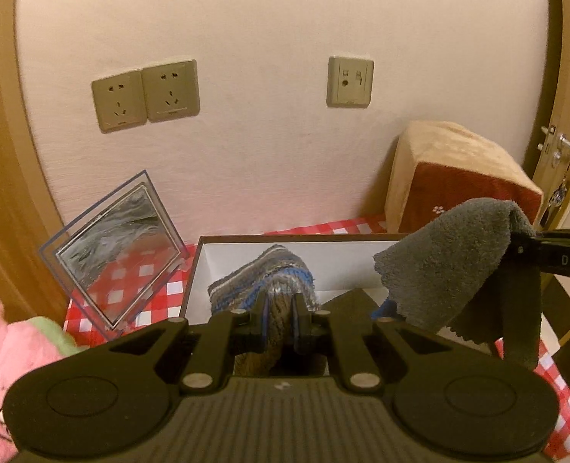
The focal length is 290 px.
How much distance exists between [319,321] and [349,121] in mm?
455

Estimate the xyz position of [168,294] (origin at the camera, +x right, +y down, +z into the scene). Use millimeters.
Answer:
(-190, 103, 434)

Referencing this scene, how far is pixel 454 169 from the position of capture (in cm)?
32.5

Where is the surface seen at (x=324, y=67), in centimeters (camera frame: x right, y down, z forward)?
(6.5, -26.9, 40.9)

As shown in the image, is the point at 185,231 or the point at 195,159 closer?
the point at 195,159

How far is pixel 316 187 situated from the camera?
1.791 feet

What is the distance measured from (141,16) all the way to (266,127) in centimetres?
27.8

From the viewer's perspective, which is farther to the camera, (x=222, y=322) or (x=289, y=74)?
(x=289, y=74)

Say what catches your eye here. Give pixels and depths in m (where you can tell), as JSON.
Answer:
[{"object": "pink plush toy", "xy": [7, 353]}, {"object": "open white box", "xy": [328, 247], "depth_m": 0.387}, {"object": "red-and-white checked cloth", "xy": [137, 276], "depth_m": 0.397}]

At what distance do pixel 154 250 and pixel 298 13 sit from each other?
1.453ft

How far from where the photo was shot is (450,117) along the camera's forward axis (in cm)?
52.1

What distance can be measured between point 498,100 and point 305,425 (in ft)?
2.654

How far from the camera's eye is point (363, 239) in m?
0.384

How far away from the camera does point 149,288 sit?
0.417 meters

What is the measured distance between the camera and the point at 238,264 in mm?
404

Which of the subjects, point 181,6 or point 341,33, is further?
point 341,33

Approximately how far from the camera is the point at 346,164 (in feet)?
1.746

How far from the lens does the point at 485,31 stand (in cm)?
40.0
